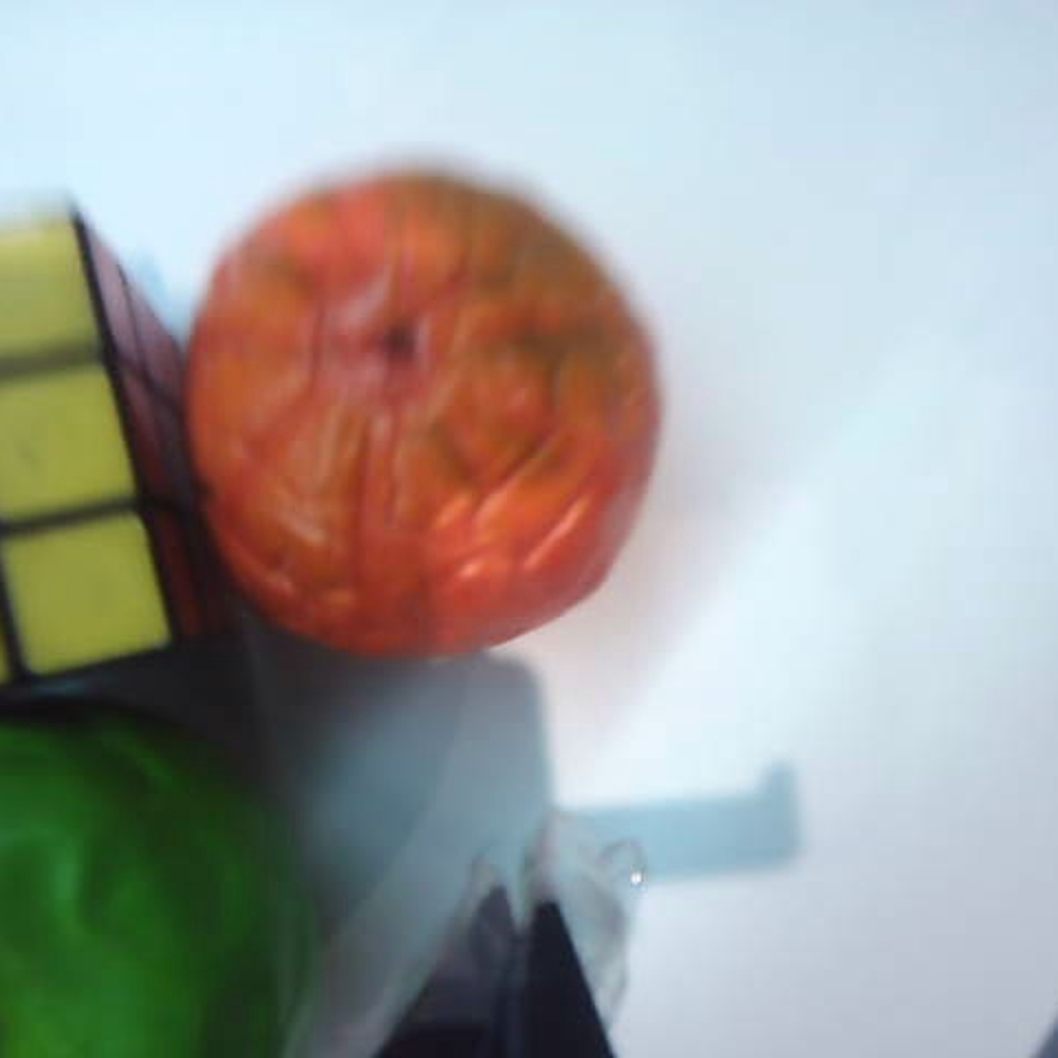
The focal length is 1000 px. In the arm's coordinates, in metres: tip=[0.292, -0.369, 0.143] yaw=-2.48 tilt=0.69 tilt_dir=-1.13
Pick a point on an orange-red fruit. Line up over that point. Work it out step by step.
Orange-red fruit: at (426, 391)
Going straight down, the gripper lands at: (468, 811)
Error right in the image ≈ -0.012 m
Error up in the image ≈ 0.060 m
Image right, in the arm's axes = (cos(yaw), sin(yaw)) = (cos(-2.48), sin(-2.48)) = (-0.789, -0.614)
Image up, in the arm's axes = (-sin(yaw), cos(yaw)) = (0.614, -0.789)
Move = error right · image right + error up · image up = -0.012 · (-0.789, -0.614) + 0.060 · (0.614, -0.789) = (0.046, -0.040) m
Target = tip + move = (0.292, -0.369) + (0.046, -0.040) = (0.338, -0.409) m
Distance to move = √(0.046² + (-0.040)²) = 0.061 m
Already lined up (within 0.02 m)? 0.061 ≥ 0.02, so no
